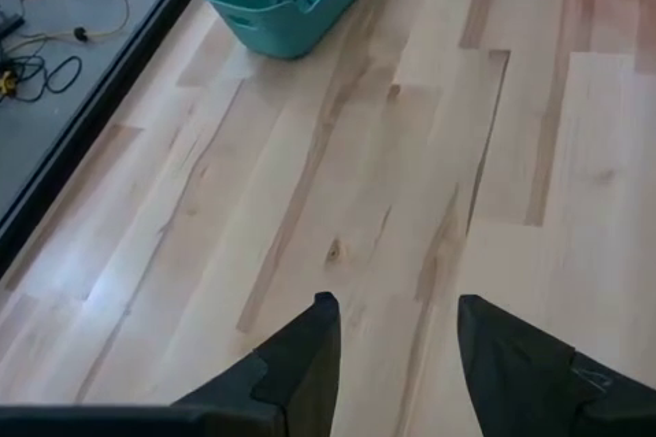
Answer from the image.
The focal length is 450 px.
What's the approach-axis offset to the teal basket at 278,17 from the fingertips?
Approx. 303 millimeters.
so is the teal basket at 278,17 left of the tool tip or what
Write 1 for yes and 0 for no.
1
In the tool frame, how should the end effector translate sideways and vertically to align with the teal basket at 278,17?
Left 78 millimeters, up 100 millimeters.
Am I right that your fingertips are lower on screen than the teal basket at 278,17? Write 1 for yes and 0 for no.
1.
